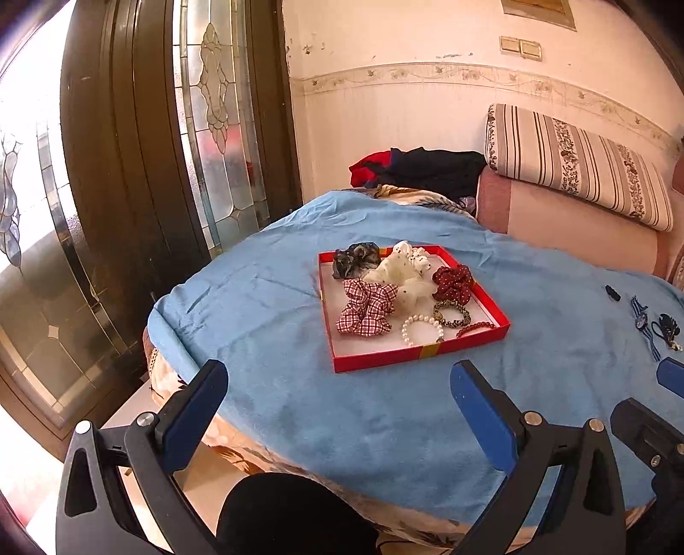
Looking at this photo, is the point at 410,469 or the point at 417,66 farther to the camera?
the point at 417,66

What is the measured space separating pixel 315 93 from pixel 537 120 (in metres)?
0.98

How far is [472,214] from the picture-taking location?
76.2 cm

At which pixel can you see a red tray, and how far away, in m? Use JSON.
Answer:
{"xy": [376, 361], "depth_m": 0.311}

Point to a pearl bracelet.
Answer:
(421, 329)

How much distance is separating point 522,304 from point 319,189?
1.17 metres

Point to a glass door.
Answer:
[205,128]

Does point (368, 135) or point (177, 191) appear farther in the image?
point (368, 135)

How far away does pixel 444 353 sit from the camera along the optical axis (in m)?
0.33

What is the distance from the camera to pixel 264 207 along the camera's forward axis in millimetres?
1131

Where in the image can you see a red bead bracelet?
[477, 329]

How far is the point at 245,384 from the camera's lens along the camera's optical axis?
0.31m

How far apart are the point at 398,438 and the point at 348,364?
0.11m

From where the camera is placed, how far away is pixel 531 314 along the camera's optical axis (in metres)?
0.38

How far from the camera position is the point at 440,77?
735mm

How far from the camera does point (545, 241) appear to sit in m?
0.60

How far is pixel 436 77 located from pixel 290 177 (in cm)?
83.7

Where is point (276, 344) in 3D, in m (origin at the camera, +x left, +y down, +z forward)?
(0.090, 0.083, 0.360)

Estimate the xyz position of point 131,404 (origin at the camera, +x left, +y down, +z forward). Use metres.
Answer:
(0.556, 0.317, 0.480)

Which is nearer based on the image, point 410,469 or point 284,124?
point 410,469

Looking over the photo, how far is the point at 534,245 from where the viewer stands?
628mm
